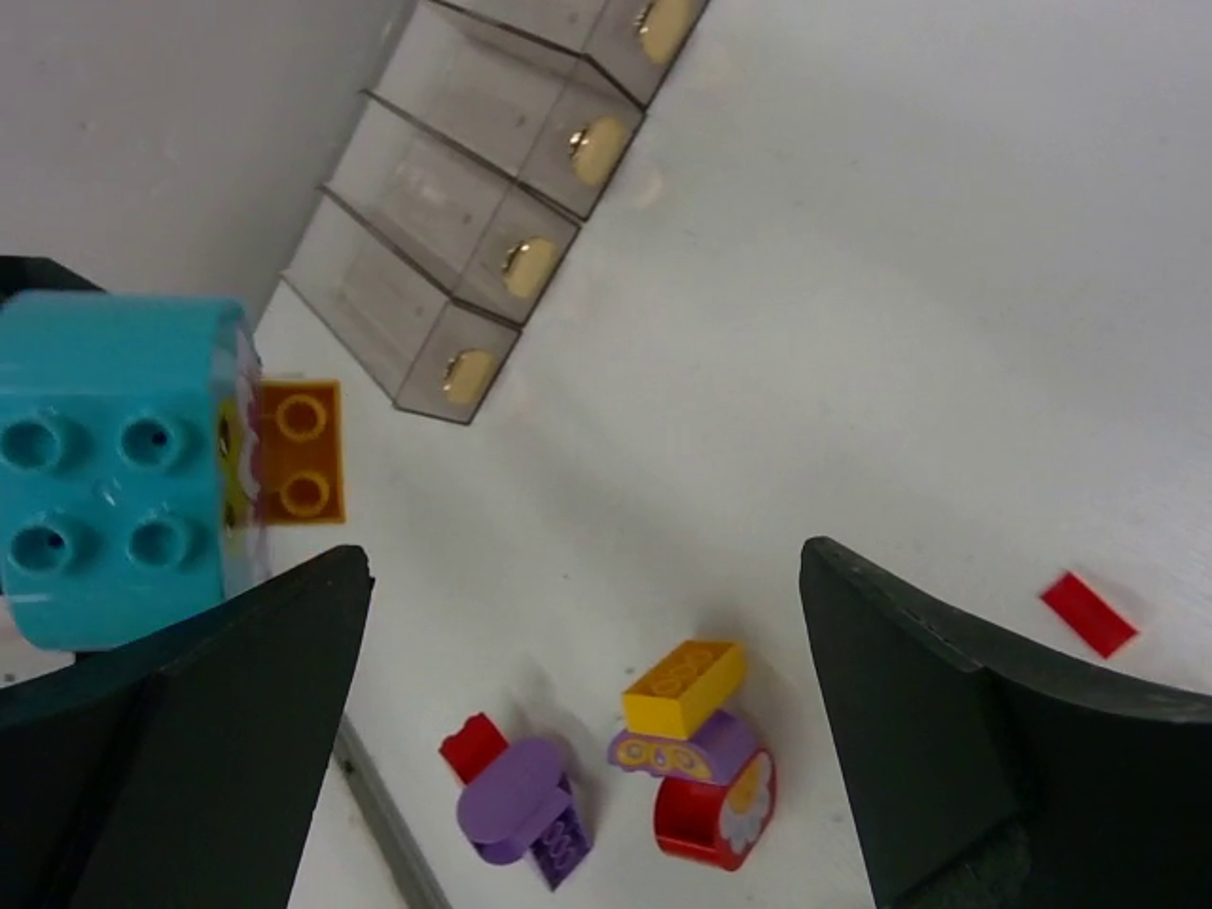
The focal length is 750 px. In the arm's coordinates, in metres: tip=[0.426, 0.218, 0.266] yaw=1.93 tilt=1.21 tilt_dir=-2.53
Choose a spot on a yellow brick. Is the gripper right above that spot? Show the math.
Yellow brick: at (688, 686)
Spot straight below the gripper: (891, 609)
Gap right in the picture ≈ -0.082 m
Gap up in the picture ≈ -0.032 m
Picture right, in the arm's axes = (cos(yaw), sin(yaw)) = (cos(1.93), sin(1.93)) = (-0.352, 0.936)
Picture up, in the arm's axes = (-sin(yaw), cos(yaw)) = (-0.936, -0.352)
Move = gap right × picture right + gap up × picture up = -0.082 × (-0.352, 0.936) + (-0.032) × (-0.936, -0.352) = (0.059, -0.065) m
Target = tip + move = (0.426, 0.218) + (0.059, -0.065) = (0.485, 0.153) m
Length of the move = √(0.059² + (-0.065)²) = 0.088 m
Lined up (within 0.02 m)? 0.088 ≥ 0.02, so no
